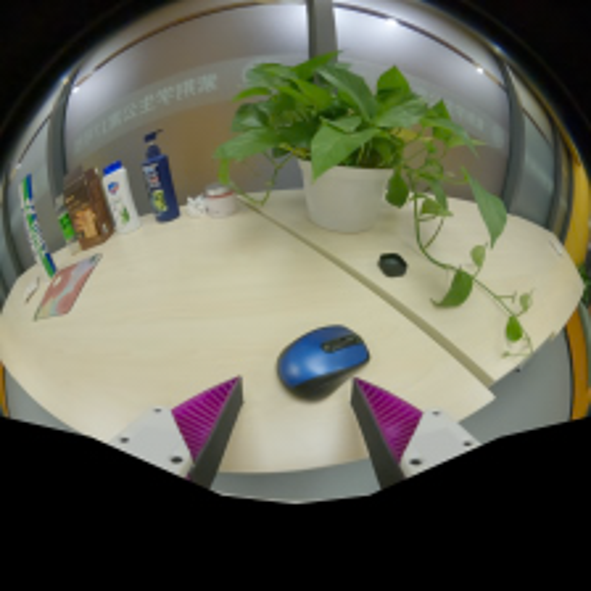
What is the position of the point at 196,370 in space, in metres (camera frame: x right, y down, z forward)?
(-0.106, 0.081, 0.222)

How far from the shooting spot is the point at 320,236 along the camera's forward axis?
0.411 meters

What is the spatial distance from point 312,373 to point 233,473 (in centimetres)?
12.1

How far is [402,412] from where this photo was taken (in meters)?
0.104

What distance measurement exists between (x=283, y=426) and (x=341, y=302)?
0.169 m

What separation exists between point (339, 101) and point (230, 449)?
1.530 feet

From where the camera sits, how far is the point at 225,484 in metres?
0.621

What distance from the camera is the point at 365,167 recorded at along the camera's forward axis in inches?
13.48

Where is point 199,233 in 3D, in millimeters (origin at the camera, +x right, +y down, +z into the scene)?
(-199, -126, 435)

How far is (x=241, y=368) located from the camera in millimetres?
227

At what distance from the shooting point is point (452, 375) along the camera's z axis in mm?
206

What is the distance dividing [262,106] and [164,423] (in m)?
0.426

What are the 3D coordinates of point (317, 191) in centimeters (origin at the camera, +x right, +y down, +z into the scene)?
(3.8, -17.7, 36.7)

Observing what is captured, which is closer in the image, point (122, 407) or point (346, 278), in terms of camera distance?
point (122, 407)

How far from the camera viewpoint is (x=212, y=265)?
354mm

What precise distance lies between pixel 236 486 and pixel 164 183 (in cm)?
100.9

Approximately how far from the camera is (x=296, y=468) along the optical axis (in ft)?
0.505

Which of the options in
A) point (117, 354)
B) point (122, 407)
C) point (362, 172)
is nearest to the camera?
point (122, 407)

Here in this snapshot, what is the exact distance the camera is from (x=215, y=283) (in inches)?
12.64

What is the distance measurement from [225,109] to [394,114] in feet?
1.598

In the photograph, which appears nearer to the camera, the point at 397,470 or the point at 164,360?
the point at 397,470

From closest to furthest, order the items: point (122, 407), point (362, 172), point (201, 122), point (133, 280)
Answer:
point (122, 407) < point (362, 172) < point (133, 280) < point (201, 122)

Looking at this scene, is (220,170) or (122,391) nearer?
(122,391)
